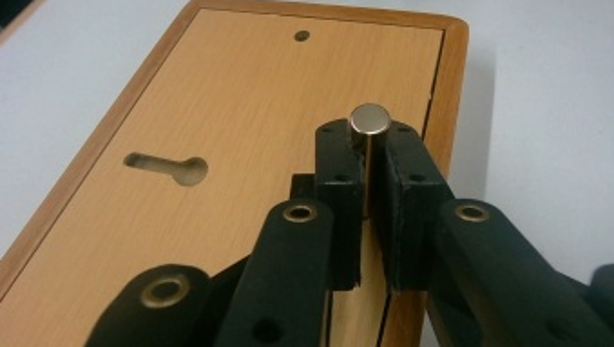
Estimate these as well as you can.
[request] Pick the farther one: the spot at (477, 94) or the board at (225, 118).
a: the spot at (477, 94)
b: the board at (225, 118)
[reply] a
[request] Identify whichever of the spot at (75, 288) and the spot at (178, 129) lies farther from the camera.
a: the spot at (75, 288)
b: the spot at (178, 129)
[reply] b
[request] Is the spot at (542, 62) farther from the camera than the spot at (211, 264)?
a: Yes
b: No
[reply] a
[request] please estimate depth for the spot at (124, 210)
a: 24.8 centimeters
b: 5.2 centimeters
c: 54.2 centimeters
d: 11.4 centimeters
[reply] d
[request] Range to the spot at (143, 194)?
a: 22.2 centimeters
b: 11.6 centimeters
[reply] b
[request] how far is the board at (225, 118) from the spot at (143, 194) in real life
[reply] 3.3 centimeters
